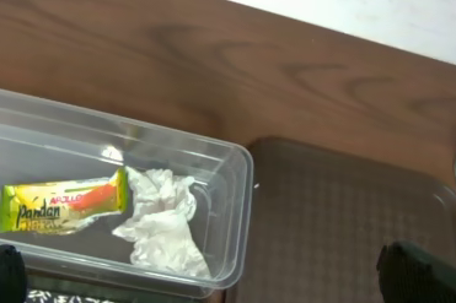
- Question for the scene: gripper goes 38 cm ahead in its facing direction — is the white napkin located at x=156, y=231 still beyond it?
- No
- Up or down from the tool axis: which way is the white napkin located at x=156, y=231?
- Down
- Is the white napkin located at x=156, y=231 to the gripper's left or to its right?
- Left
